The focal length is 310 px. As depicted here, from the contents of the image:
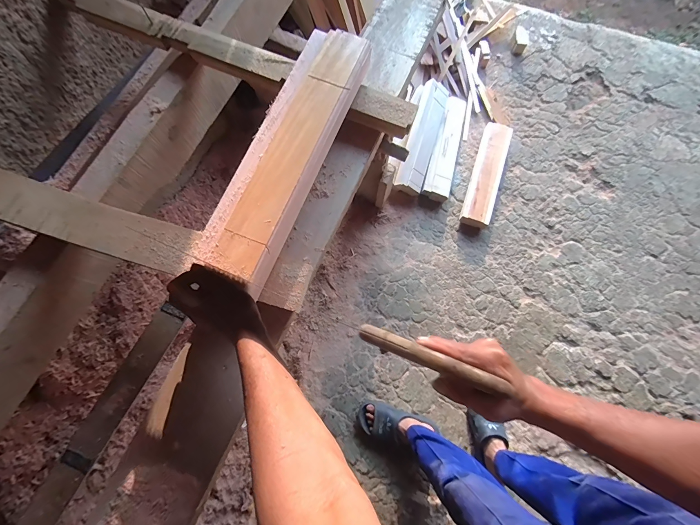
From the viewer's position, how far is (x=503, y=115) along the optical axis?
1.417 meters

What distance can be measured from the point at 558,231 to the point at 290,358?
1.199 m

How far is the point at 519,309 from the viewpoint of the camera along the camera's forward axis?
3.939 ft

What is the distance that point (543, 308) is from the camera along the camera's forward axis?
1200 millimetres

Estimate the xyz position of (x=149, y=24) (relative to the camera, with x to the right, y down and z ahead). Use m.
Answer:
(-0.397, -0.470, 0.611)

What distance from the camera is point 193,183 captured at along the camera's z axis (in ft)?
3.982

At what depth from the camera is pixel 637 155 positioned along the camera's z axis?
1.397 m

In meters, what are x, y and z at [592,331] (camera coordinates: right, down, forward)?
(0.924, 0.264, 1.178)

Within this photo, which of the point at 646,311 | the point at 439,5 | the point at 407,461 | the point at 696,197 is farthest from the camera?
the point at 696,197

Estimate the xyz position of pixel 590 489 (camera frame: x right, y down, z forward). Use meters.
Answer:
(0.501, 0.473, 0.644)

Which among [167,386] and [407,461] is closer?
[167,386]

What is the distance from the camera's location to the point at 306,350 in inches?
44.66

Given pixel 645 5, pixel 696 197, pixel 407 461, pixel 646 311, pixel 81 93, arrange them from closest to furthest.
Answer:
1. pixel 81 93
2. pixel 407 461
3. pixel 646 311
4. pixel 696 197
5. pixel 645 5

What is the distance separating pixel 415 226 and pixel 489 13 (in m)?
1.180

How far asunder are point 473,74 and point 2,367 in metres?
1.845

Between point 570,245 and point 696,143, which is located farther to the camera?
point 696,143

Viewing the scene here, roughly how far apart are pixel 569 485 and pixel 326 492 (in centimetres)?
77.3

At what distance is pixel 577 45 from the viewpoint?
154.1cm

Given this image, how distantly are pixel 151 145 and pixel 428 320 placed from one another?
1.019 m

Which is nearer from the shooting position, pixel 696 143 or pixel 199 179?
pixel 199 179

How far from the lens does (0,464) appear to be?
2.615ft

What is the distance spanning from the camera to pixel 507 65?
4.918 ft

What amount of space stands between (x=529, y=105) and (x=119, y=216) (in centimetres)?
169.4
